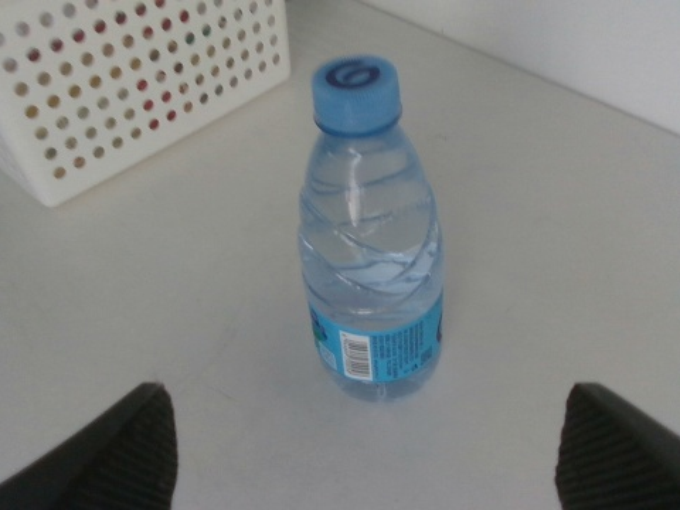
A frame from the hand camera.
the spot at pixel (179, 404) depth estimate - 333 mm
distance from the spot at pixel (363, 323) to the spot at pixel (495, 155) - 244 mm
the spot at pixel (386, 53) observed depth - 596 mm
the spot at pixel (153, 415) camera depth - 105 mm
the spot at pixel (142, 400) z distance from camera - 105 mm
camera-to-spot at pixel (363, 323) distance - 269 mm
